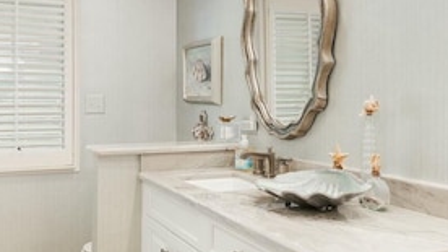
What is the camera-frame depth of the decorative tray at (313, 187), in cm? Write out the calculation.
Edge pixels: (256, 186), (371, 186)
Real span parallel to the image plane ~ 36.3 cm
Span in pixels = 371 - 256 = 115 px
Focal length ~ 480 px
Distance from the camera = focal length * real span / span in pixels = 480 * 36.3 / 115 = 151.5 cm
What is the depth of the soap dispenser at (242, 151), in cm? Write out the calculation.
Edge pixels: (240, 130), (244, 170)
Real span parallel to the image plane ~ 20.0 cm
Span in pixels = sqrt((244 - 240)**2 + (170 - 130)**2) = 40 px
Distance from the camera = focal length * real span / span in pixels = 480 * 20.0 / 40 = 240.0 cm
